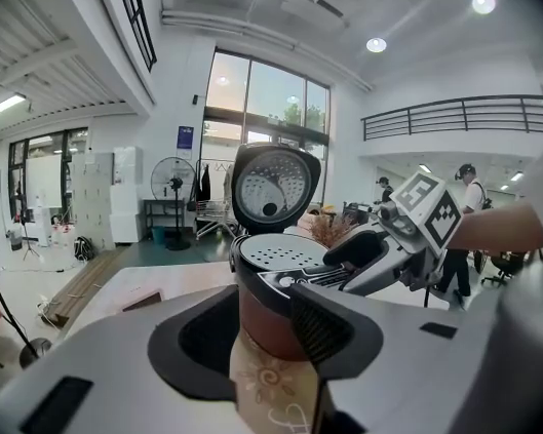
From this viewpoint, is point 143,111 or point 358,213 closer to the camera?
point 143,111

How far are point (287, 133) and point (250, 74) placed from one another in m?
1.803

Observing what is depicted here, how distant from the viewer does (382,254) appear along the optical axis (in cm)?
17.6

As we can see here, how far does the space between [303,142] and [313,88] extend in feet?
5.992

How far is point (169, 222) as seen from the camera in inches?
106.37

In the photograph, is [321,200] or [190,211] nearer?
[190,211]

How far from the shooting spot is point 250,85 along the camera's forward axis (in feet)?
9.902

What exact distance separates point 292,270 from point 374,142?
18.339ft

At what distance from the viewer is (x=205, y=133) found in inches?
113.86

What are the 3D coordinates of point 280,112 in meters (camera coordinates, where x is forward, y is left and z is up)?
(3.487, -0.260, 2.679)

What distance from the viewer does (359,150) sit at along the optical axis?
453.6cm

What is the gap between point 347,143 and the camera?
13.978 feet

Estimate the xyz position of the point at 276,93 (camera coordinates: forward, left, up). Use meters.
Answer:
(3.328, -0.164, 3.169)

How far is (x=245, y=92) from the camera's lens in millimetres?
3007

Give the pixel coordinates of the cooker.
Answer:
(277, 253)

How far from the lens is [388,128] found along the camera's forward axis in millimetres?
3633

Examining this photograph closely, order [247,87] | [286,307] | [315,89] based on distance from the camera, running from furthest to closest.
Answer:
[315,89] → [247,87] → [286,307]

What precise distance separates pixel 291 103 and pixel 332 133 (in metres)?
1.503
